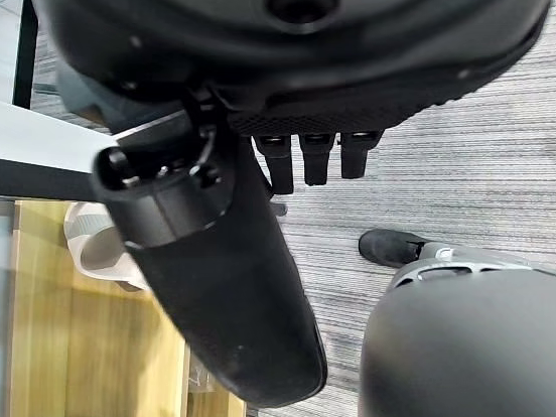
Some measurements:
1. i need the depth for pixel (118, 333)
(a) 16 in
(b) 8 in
(a)
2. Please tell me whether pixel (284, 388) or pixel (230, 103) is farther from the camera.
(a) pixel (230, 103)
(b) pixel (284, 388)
(b)
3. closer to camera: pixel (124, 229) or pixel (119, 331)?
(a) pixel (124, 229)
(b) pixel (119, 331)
(a)
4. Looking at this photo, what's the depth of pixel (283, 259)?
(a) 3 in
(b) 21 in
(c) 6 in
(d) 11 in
(a)
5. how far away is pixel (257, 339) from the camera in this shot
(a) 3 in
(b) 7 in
(a)
